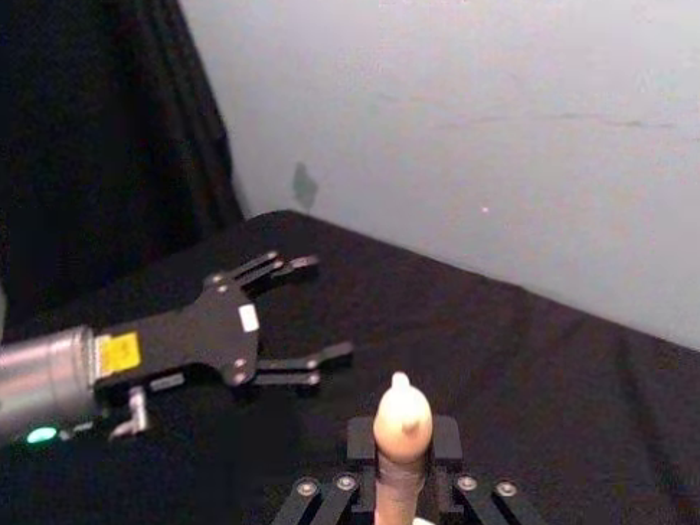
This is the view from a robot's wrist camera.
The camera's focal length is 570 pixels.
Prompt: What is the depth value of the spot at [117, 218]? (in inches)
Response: Its depth is about 35.7 inches.

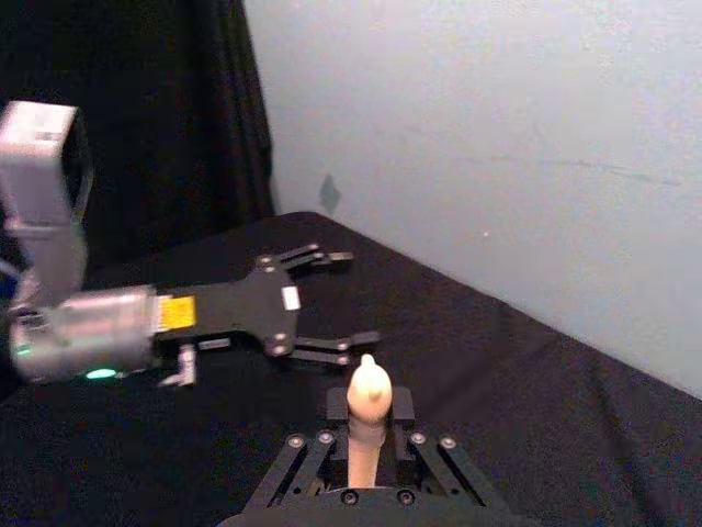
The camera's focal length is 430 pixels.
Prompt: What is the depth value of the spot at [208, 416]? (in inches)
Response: Its depth is about 15.1 inches.

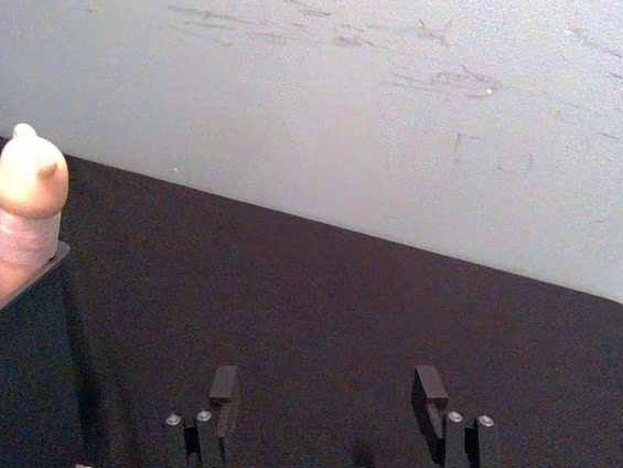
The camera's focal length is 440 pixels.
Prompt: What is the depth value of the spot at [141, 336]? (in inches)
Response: Its depth is about 10.7 inches.

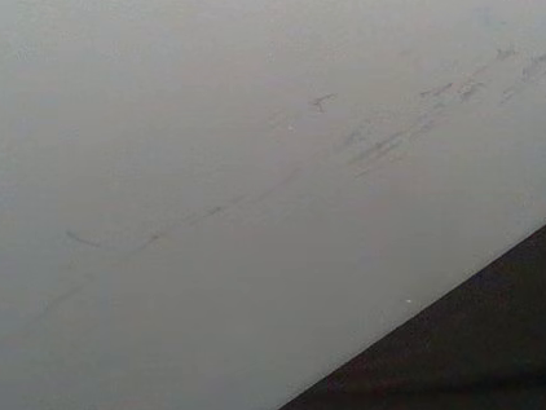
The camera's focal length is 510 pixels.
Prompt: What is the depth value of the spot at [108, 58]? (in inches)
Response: Its depth is about 13.3 inches.

